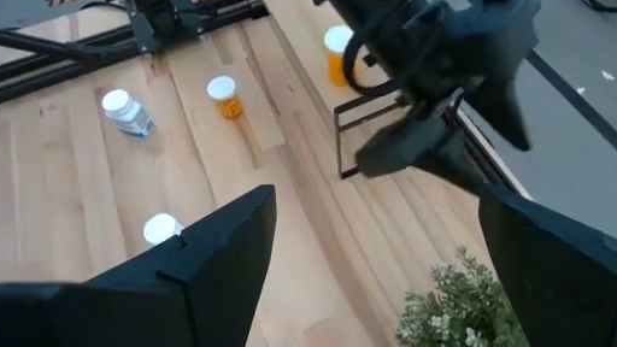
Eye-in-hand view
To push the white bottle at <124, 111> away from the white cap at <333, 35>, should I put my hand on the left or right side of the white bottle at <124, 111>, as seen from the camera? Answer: right
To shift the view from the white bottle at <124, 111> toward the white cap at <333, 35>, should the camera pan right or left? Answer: right
